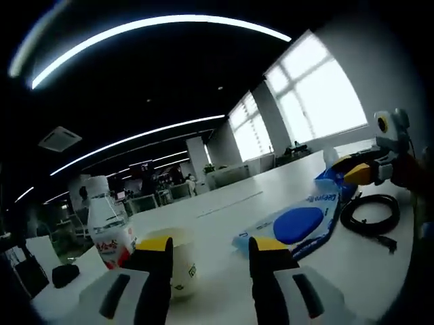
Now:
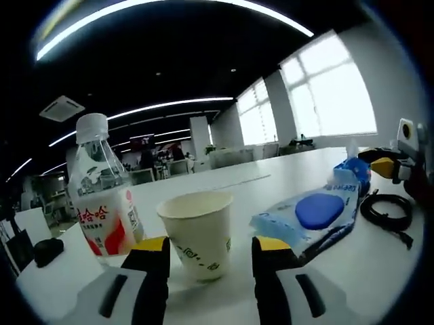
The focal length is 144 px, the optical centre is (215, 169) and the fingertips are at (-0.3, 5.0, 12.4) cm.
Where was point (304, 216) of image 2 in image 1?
[281, 232]
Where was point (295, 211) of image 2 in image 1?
[273, 228]
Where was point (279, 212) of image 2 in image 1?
[258, 231]
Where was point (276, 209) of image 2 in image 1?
[255, 228]
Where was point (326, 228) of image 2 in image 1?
[300, 241]
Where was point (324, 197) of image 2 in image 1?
[303, 210]
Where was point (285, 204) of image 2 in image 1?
[265, 221]
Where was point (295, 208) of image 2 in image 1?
[273, 226]
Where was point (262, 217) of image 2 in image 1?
[241, 237]
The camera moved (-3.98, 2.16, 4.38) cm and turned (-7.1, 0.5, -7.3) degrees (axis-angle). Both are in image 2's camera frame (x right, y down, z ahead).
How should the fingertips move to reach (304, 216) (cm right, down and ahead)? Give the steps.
Match in image 1: (281, 232)
Lens distortion: too large to triangulate
Estimated depth ~ 18.1 cm
Right of the camera ~ 13.7 cm
Down from the camera ~ 7.1 cm
Offset = (right, down, depth) - fingertips = (13.7, 7.1, 18.1) - (-0.3, 5.0, 12.4) = (14.0, 2.1, 5.7) cm
If I closed now, would that point be between the fingertips? no
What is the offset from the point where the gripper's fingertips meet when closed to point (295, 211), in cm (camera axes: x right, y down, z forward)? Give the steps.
Match in image 1: (273, 228)
Lens distortion: too large to triangulate
Estimated depth ~ 20.3 cm
Right of the camera ~ 13.1 cm
Down from the camera ~ 6.8 cm
Offset = (right, down, depth) - fingertips = (13.1, 6.8, 20.3) - (-0.3, 5.0, 12.4) = (13.4, 1.8, 7.9) cm
If I closed now, would that point be between the fingertips? no
